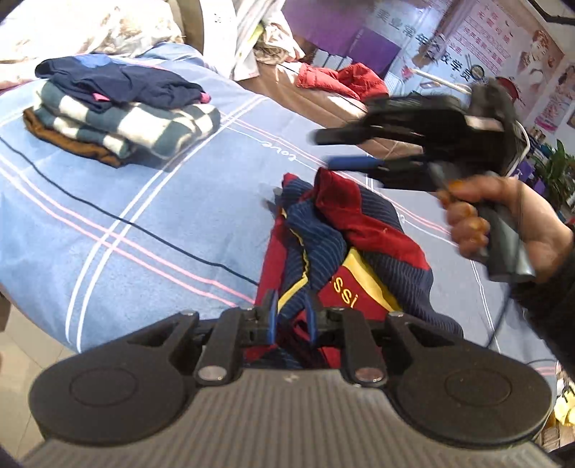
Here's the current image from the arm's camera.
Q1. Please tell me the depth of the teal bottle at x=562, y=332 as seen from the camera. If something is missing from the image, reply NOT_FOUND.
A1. NOT_FOUND

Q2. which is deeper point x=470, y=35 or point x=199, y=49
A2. point x=470, y=35

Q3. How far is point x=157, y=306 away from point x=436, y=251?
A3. 50.1 cm

